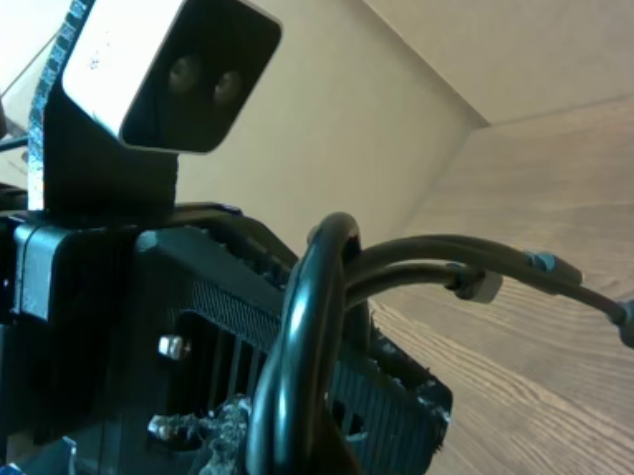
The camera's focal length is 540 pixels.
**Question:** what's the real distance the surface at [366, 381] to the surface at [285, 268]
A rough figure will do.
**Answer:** 4 cm

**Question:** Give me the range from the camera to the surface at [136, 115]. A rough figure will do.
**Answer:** 12 cm

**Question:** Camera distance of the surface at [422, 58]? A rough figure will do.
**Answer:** 93 cm

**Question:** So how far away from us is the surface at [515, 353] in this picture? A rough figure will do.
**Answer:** 56 cm

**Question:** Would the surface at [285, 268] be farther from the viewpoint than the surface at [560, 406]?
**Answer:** no

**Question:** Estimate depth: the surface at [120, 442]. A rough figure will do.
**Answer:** 13 cm

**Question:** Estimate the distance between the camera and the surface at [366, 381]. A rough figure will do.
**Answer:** 12 cm

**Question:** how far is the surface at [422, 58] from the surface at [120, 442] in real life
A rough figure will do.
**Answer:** 91 cm

